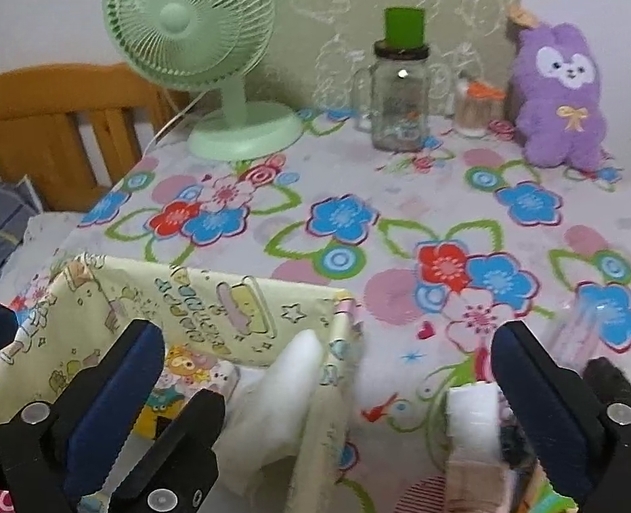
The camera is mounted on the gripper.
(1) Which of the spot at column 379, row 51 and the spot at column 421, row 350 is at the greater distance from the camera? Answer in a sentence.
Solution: In terms of distance to the camera, between the spot at column 379, row 51 and the spot at column 421, row 350 the larger belongs to the spot at column 379, row 51.
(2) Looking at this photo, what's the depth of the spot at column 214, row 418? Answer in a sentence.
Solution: The spot at column 214, row 418 lies at roughly 11.7 cm from the camera.
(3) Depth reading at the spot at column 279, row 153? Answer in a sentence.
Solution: Along the camera's viewing axis, the spot at column 279, row 153 is 55.9 cm out.
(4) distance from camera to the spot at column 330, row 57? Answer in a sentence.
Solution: From where the picture was taken, the spot at column 330, row 57 is about 60.9 cm away.
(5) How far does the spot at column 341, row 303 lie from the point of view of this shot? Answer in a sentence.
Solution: The camera sees the spot at column 341, row 303 at a depth of 22.6 cm.
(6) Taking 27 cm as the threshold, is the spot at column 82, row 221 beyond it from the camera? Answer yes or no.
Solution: yes
